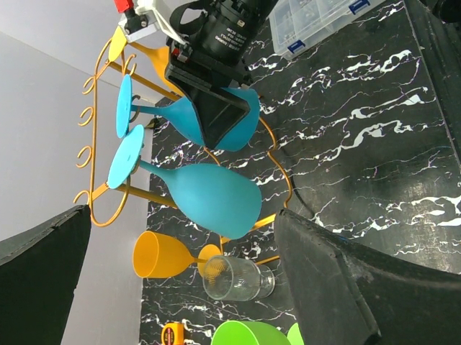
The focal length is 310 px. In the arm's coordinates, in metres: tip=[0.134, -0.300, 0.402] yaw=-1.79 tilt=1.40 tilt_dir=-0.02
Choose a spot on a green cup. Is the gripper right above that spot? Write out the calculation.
Green cup: at (237, 332)
Going straight down, the gripper lands at: (420, 277)
Error right in the image ≈ -0.183 m
Error up in the image ≈ -0.062 m
Image right, in the arm's axes = (cos(yaw), sin(yaw)) = (cos(-1.79), sin(-1.79)) = (-0.217, -0.976)
Image up, in the arm's axes = (-sin(yaw), cos(yaw)) = (0.976, -0.217)
Move = error right × image right + error up × image up = -0.183 × (-0.217, -0.976) + (-0.062) × (0.976, -0.217) = (-0.021, 0.192) m
Goal = tip + move = (0.134, -0.300) + (-0.021, 0.192) = (0.113, -0.108) m
Distance to move = √((-0.021)² + 0.192²) = 0.193 m
Lined up (within 0.02 m)? 0.193 ≥ 0.02, so no
